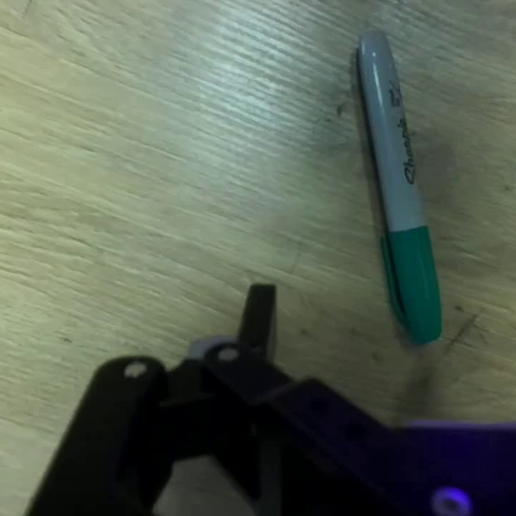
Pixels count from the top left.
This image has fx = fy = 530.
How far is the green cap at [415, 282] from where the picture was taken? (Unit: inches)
The depth is 9.2 in.
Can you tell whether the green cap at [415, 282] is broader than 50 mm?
No
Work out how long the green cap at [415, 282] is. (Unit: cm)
It's 5.3 cm long.
